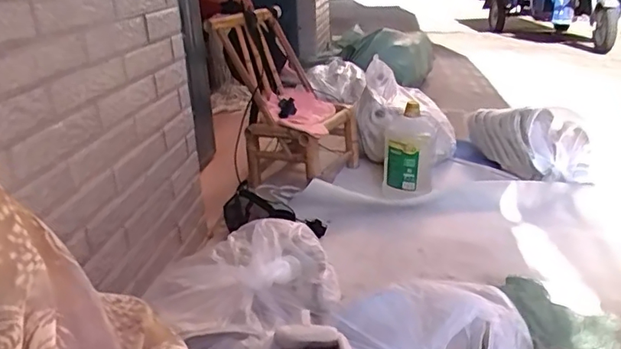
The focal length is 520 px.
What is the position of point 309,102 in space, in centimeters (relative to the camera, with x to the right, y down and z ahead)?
(-0.5, -28.9, 206.4)

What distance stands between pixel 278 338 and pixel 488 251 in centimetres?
102.4

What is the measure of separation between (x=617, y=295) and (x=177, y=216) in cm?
117.8

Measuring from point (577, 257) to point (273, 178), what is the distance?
3.654 ft

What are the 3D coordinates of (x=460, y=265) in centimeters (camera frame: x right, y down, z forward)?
(42.4, 25.6, 145.8)

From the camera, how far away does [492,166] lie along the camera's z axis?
208.3 cm

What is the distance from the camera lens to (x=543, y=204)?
68.73 inches

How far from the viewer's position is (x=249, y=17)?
197.1cm

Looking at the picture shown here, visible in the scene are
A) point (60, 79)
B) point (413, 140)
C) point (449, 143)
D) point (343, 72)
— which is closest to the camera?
point (60, 79)

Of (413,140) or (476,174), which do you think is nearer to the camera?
(413,140)

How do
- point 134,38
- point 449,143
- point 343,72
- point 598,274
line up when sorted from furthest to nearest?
point 343,72
point 449,143
point 598,274
point 134,38

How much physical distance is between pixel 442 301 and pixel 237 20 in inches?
53.37

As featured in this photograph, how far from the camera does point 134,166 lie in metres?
1.132

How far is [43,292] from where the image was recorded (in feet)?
0.718

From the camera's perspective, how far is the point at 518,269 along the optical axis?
141.1cm

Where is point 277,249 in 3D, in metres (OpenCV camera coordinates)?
(-0.057, 0.131, 0.908)

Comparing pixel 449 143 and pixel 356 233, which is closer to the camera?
pixel 356 233

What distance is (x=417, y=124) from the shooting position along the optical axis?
174.8 cm

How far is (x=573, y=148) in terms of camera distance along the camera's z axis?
1.989 m

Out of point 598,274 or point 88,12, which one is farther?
point 598,274

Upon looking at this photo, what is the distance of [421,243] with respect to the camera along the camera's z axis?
1.529m

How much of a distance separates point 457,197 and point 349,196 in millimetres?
400

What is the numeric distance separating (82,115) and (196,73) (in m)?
1.173
